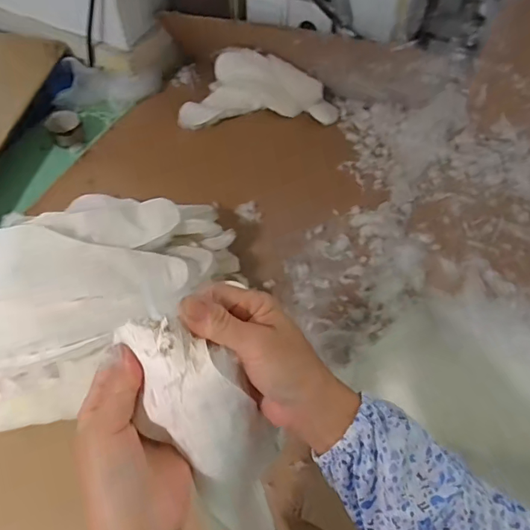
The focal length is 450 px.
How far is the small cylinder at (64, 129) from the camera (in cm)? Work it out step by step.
Edges: (44, 126), (82, 126)
True size ≈ 7.0 cm
Apparent size = 82 - 44 = 38 px
Depth = focal length · true size / apparent size = 450 · 7.0 / 38 = 82.9 cm
